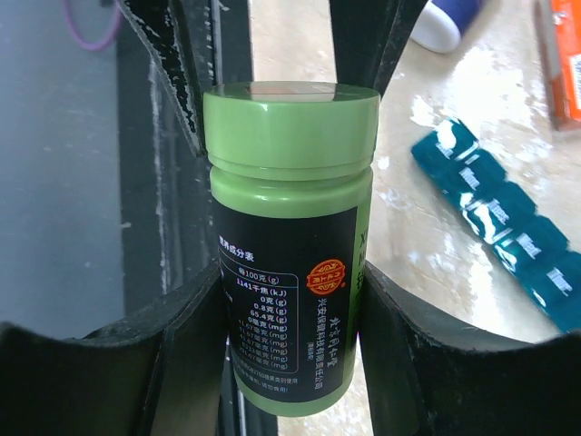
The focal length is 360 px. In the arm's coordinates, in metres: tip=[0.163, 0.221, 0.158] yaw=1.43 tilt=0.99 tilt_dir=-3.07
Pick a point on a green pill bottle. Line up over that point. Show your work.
Green pill bottle: at (291, 144)
Where the gripper would land: (294, 266)
Offset right in the image ~ 0.022 m
Offset up in the image ~ 0.030 m
Image right, in the arm's axes = (cos(yaw), sin(yaw)) = (cos(1.43), sin(1.43)) = (0.140, 0.990)
Image up, in the arm's axes = (-sin(yaw), cos(yaw)) = (-0.990, 0.140)
Move = offset right * image right + offset up * image up = 0.022 * (0.140, 0.990) + 0.030 * (-0.990, 0.140) = (-0.027, 0.026) m
New position = tip + move = (0.163, 0.221) + (-0.027, 0.026) = (0.136, 0.247) m
Length of the move = sqrt((-0.027)**2 + 0.026**2) = 0.037 m
Lined up to begin with (within 0.02 m)? 0.037 >= 0.02, so no
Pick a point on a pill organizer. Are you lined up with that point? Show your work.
Pill organizer: at (525, 241)
Where the gripper would land: (294, 266)
Offset right in the image ~ 0.116 m
Offset up in the image ~ 0.012 m
Image right, in the arm's axes = (cos(yaw), sin(yaw)) = (cos(1.43), sin(1.43)) = (0.140, 0.990)
Image up, in the arm's axes = (-sin(yaw), cos(yaw)) = (-0.990, 0.140)
Move = offset right * image right + offset up * image up = 0.116 * (0.140, 0.990) + 0.012 * (-0.990, 0.140) = (0.004, 0.117) m
New position = tip + move = (0.163, 0.221) + (0.004, 0.117) = (0.167, 0.338) m
Length of the move = sqrt(0.004**2 + 0.117**2) = 0.117 m
Lined up (within 0.02 m)? 0.117 >= 0.02, so no
